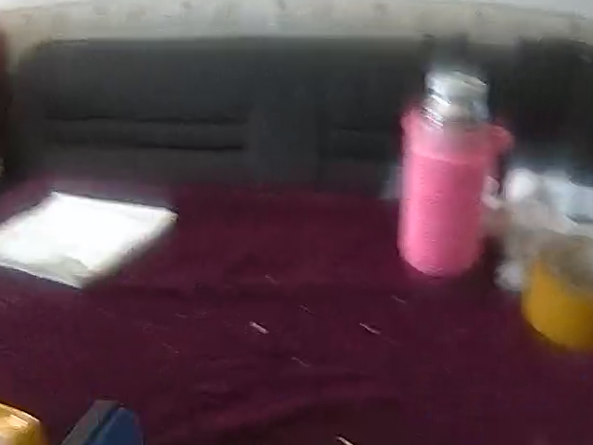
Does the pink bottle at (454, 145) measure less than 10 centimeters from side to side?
Yes

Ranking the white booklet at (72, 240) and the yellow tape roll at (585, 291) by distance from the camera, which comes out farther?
The white booklet

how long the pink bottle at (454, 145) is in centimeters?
About 18.9 centimeters

